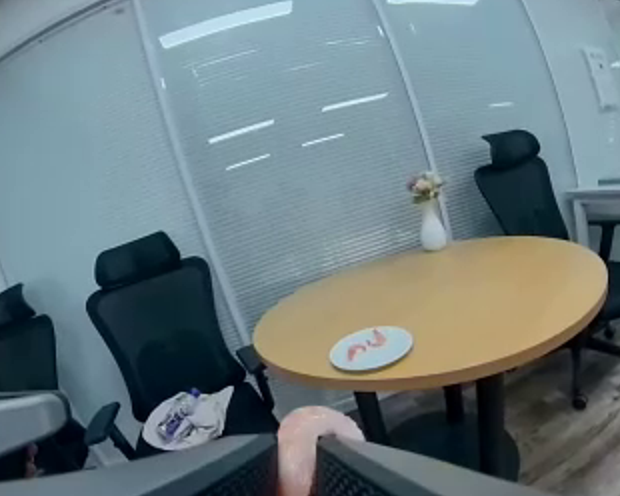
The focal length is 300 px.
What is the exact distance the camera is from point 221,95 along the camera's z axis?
123.5cm

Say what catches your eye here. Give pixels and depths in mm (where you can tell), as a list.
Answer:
- small vase (429, 215): 1146 mm
- pale pink shrimp (297, 467)
- plate (373, 347): 517 mm

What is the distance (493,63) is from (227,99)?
1.391m

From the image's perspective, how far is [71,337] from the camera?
3.813 feet

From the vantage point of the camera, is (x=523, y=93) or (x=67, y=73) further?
(x=523, y=93)

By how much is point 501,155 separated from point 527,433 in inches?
46.60

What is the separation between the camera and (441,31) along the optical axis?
135.0 centimetres

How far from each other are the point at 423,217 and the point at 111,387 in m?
1.619

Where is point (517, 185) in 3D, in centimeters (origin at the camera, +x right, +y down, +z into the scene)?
(95.3, -31.2, 125.6)

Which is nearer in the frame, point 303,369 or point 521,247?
point 303,369

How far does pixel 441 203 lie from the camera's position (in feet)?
4.544

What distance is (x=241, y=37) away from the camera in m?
1.231

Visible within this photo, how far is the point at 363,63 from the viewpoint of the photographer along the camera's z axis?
1.310 metres

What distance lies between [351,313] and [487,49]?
1650mm

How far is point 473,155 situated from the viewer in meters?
1.398

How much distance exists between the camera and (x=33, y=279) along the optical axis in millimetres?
1122

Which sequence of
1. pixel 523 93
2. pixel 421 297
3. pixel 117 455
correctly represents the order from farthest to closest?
pixel 523 93
pixel 117 455
pixel 421 297

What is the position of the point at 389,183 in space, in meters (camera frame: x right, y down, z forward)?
(0.357, -0.298, 1.354)
